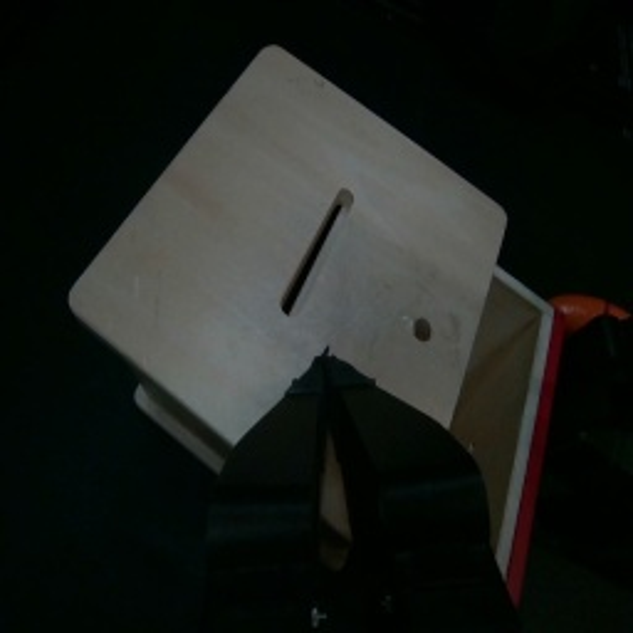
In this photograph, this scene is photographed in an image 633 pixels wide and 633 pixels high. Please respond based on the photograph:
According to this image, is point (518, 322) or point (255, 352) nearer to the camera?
point (255, 352)

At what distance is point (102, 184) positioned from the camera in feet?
0.969

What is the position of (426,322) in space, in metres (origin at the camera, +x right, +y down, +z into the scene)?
(0.050, 0.001, 0.177)

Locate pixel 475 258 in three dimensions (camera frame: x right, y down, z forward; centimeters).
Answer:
(7.9, -2.3, 19.2)

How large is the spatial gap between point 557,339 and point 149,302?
0.199 meters

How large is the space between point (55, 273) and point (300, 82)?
0.642 ft

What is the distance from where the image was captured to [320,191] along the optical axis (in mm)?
189

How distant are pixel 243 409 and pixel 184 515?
115mm

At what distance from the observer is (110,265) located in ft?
0.526

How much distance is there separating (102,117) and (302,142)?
0.214 metres

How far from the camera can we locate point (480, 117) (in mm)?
401

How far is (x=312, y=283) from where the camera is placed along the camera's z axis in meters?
0.173

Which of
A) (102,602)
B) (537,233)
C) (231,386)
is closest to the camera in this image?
(231,386)

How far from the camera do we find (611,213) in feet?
1.277

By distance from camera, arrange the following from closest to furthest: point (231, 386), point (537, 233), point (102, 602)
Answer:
1. point (231, 386)
2. point (102, 602)
3. point (537, 233)

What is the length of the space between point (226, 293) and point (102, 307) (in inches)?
1.92

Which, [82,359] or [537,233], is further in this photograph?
[537,233]

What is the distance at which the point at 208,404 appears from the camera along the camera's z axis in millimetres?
149

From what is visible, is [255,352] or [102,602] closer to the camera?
[255,352]

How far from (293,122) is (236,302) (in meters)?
0.082

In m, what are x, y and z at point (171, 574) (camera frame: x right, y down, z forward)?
(-0.084, 0.110, 0.221)

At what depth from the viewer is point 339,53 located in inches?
15.57

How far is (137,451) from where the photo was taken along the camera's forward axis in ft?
0.784
